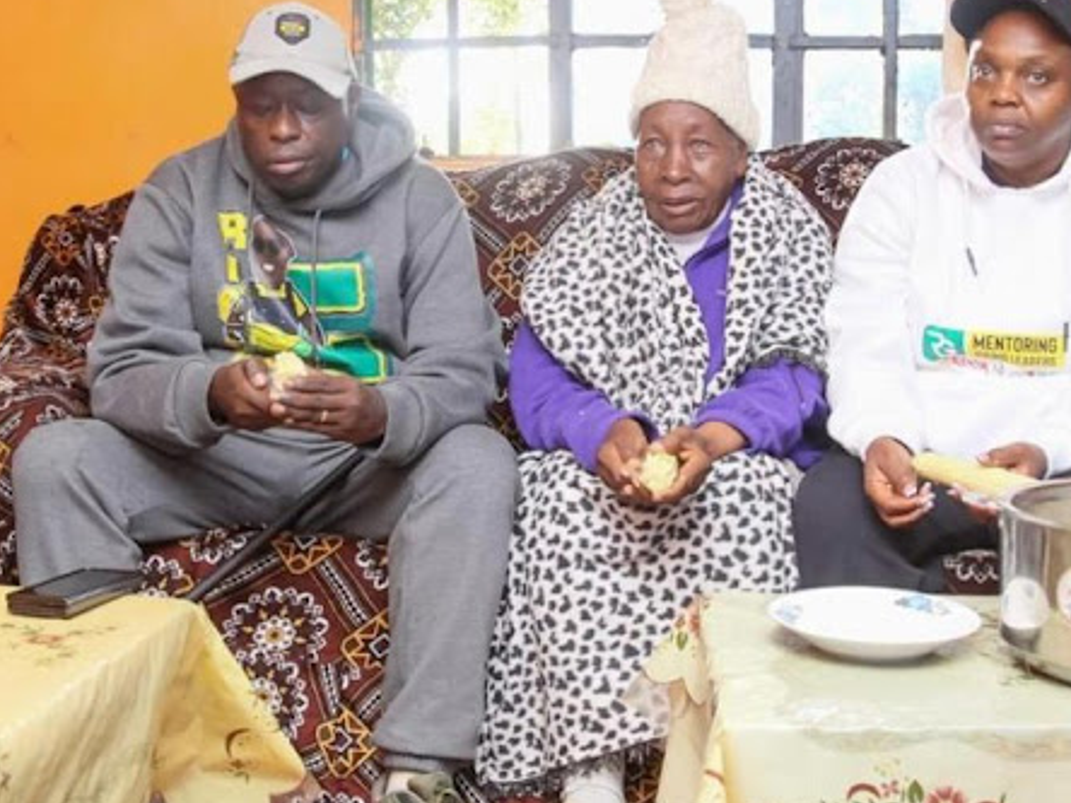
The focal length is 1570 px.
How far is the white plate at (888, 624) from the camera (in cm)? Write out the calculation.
Endpoints: (773, 622), (982, 622)
Physical span ≈ 21.2 cm
Span in pixels = 982 - 773 = 209 px
Depth = focal length * physical span / span in pixels = 1570 * 21.2 / 209 = 159.3 cm
